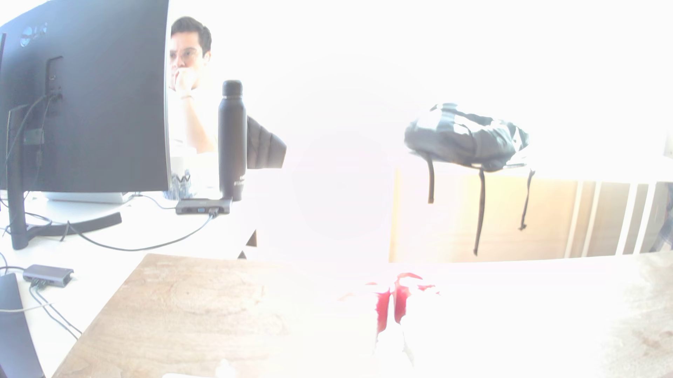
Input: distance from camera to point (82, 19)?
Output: ~57.1 centimeters
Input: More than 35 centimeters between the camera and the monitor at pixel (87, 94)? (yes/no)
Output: yes
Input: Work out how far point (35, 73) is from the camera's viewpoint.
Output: ~57.5 centimeters
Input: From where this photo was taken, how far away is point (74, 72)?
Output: ~59.8 centimeters
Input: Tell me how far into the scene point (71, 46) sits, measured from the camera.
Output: ~58.1 centimeters
